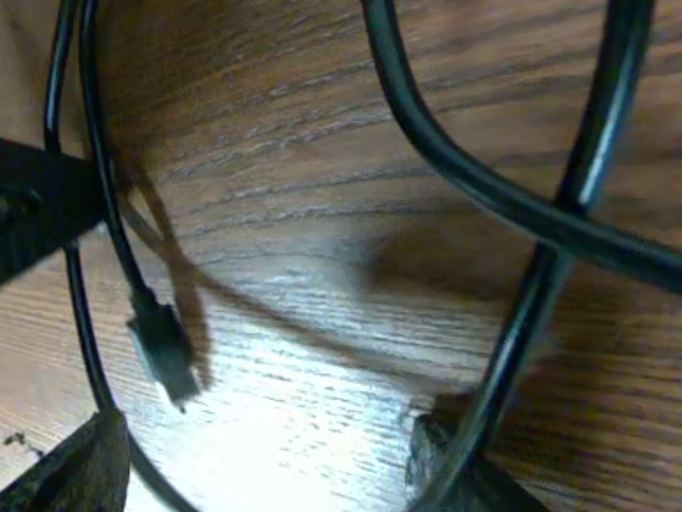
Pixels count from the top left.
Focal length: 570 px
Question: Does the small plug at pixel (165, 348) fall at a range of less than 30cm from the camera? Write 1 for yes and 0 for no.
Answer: 1

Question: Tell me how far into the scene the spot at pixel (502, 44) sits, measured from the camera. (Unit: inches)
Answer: 3.1in

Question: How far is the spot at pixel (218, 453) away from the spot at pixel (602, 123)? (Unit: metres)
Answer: 0.108m

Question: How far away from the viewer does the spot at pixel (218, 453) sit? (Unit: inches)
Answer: 5.3in

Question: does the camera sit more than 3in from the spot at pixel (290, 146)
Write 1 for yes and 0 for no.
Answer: 1

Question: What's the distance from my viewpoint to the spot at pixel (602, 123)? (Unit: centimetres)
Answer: 7.5cm

